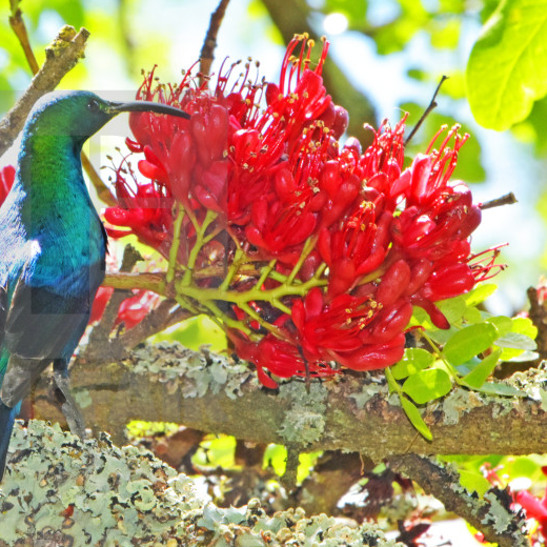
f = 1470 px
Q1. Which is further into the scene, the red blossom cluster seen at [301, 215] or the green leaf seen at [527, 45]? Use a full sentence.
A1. Measured from the camera, the farther of the red blossom cluster seen at [301, 215] and the green leaf seen at [527, 45] is the green leaf.

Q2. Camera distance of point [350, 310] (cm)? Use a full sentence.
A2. Point [350, 310] is at a depth of 43.0 cm.

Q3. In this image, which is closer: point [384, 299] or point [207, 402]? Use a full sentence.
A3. Of point [384, 299] and point [207, 402], the shallower in depth is point [384, 299].

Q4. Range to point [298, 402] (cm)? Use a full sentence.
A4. Point [298, 402] sits 49.4 cm from the camera.

